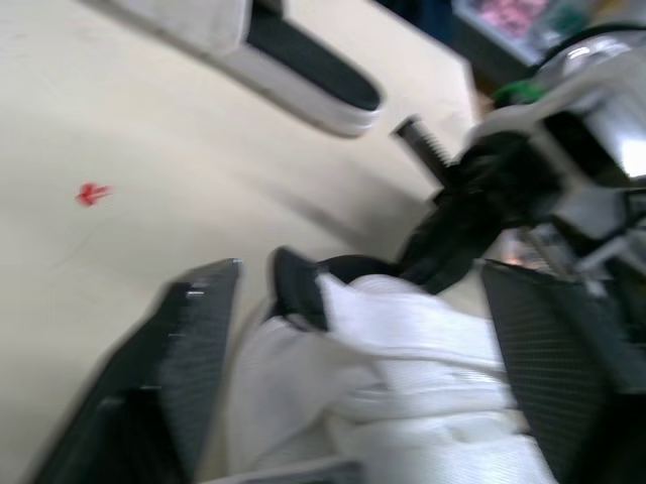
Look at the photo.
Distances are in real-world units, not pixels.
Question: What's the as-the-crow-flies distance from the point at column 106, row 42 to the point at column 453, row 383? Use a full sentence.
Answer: A straight line from the point at column 106, row 42 to the point at column 453, row 383 would be 28.6 cm long.

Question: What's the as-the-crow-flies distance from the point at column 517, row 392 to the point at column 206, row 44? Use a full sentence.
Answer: A straight line from the point at column 517, row 392 to the point at column 206, row 44 would be 28.4 cm long.

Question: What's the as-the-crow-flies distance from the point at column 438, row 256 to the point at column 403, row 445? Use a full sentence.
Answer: A straight line from the point at column 438, row 256 to the point at column 403, row 445 would be 11.8 cm long.

